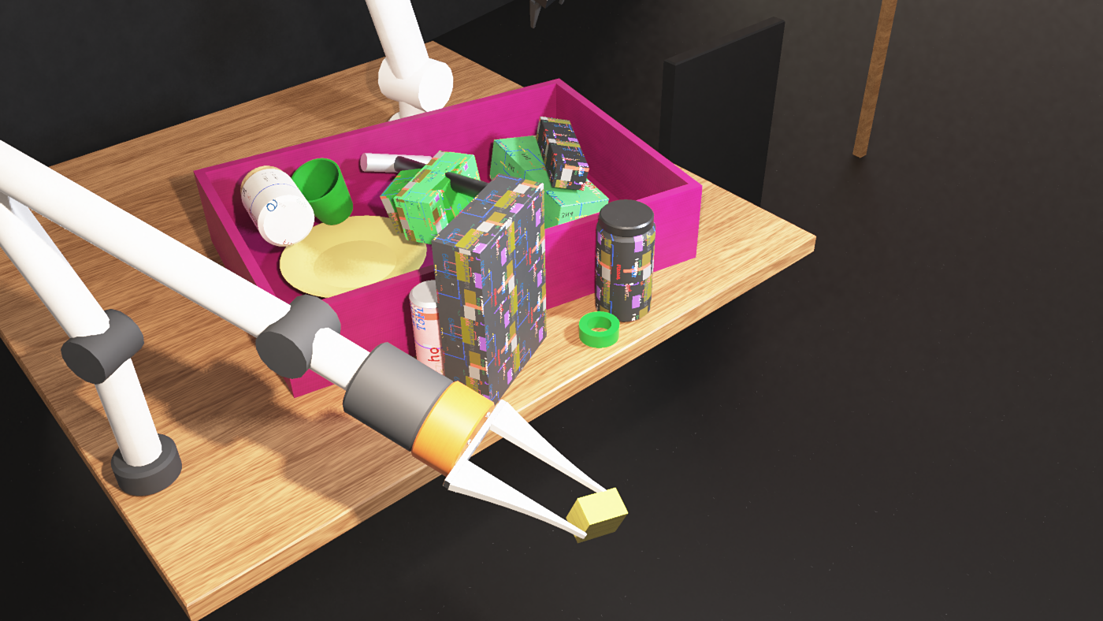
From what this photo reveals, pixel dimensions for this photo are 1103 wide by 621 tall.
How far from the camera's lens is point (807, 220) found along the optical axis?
3213 millimetres

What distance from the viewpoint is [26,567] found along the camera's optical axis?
2.163 meters

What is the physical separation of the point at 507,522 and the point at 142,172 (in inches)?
42.52

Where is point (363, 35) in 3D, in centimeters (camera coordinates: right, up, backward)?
(-76.3, 111.5, -407.1)

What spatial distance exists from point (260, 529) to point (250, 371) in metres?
0.265

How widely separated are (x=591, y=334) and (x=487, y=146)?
0.491m

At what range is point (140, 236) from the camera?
890 millimetres

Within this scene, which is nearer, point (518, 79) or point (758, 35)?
point (758, 35)

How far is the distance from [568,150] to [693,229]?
21.3 centimetres

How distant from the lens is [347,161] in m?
1.529

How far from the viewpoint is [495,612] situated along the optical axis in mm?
2056

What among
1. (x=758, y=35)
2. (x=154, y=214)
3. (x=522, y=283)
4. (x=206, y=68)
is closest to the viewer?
(x=522, y=283)

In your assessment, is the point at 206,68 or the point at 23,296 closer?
the point at 23,296

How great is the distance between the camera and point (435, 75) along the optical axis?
64.95 inches

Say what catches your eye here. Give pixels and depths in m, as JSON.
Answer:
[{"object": "box", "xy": [426, 202], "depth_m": 1.344}]

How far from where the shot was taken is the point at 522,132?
1.663m

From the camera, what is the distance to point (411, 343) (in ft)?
4.170

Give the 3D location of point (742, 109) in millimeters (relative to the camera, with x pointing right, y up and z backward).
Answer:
(511, 536, -2681)
